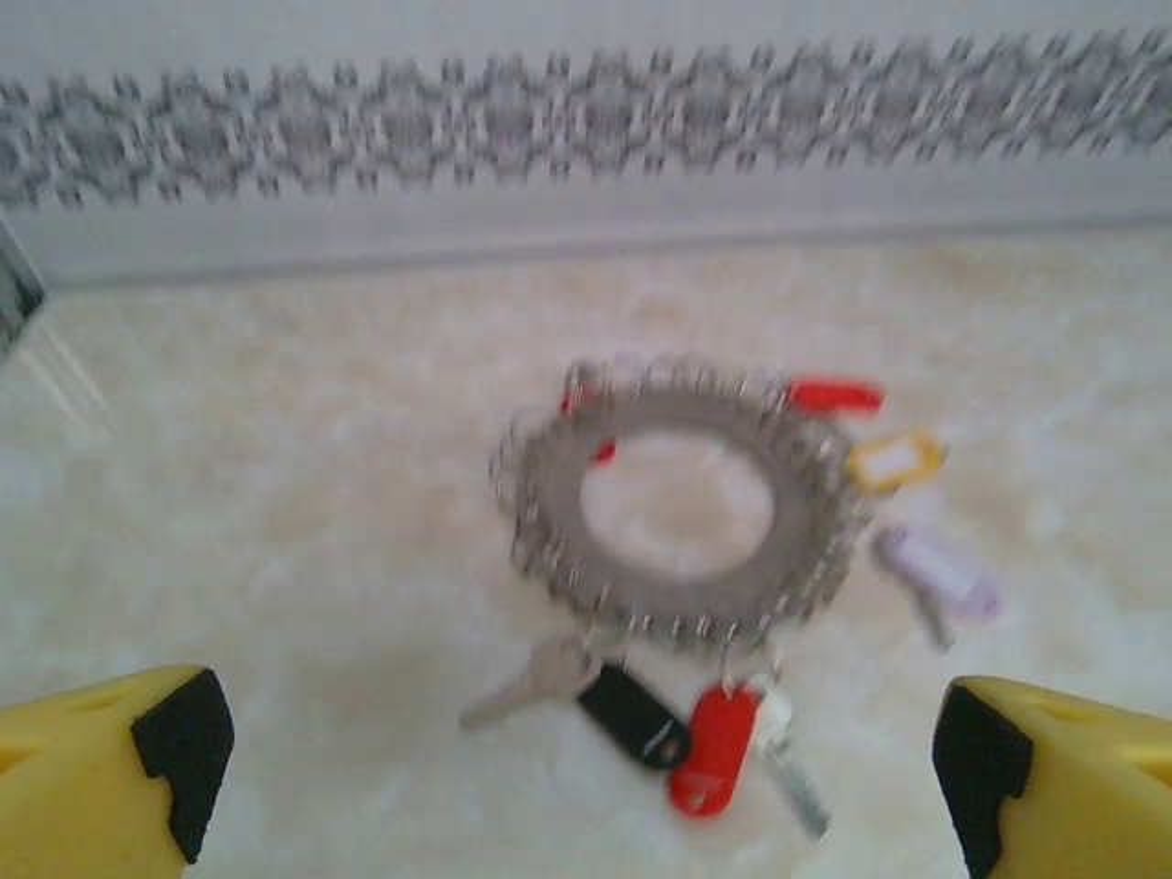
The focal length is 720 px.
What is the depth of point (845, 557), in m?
0.297
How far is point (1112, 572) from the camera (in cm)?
29.1
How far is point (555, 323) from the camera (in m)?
0.409
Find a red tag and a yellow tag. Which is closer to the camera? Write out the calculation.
Red tag: pixel (702, 788), depth ≈ 23.1 cm
Yellow tag: pixel (881, 466), depth ≈ 33.0 cm
Compare the depths: 23.1 < 33.0
Closer: red tag
